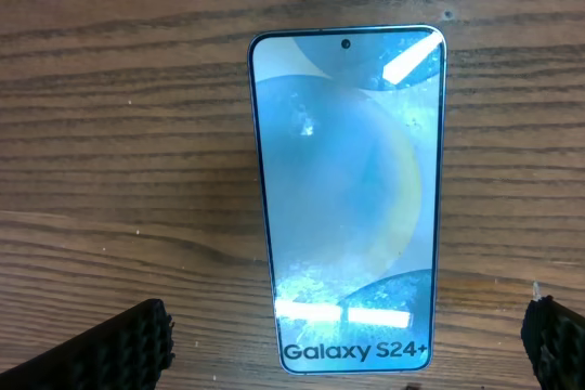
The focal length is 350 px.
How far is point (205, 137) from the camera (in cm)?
15.0
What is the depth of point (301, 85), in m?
0.135
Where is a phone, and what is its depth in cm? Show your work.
Pixel: (348, 82)
Edges: (263, 203), (439, 197)
Apparent span = sqrt((439 - 263)**2 + (203 - 197)**2) = 176 px
Actual span ~ 7.4 cm
Distance = focal length * actual span / apparent span = 350 * 7.4 / 176 = 14.7 cm
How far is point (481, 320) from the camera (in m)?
0.176
